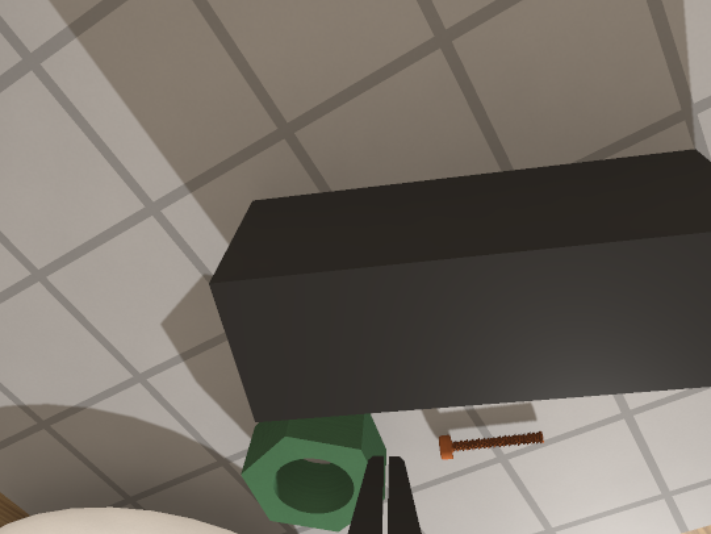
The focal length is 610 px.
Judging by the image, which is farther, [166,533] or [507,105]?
[166,533]

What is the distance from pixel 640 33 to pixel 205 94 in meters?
0.10

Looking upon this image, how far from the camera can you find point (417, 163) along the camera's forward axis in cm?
15.2

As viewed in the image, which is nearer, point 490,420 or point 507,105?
point 507,105

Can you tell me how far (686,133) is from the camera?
143 millimetres

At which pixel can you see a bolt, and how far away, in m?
(486, 442), 0.192 m

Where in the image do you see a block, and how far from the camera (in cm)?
(498,288), 12.1 cm

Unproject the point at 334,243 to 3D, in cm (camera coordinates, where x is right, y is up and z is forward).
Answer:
(-0.4, 0.5, 13.1)

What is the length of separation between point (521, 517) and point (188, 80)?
0.592 ft

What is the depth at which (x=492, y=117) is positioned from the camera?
0.14m

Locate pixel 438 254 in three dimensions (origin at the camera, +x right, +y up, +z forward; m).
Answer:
(0.016, 0.002, 0.120)

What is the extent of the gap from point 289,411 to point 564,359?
0.206 ft

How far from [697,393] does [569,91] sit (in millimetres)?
105

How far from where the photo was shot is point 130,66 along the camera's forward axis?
14.6 centimetres

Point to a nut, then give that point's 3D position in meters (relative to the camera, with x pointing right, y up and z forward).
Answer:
(308, 480), at (-0.016, -0.071, 0.201)

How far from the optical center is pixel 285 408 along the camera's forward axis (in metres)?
0.14

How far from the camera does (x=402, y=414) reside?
0.639 ft

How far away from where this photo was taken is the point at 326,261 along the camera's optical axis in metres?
0.12

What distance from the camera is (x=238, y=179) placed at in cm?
15.8
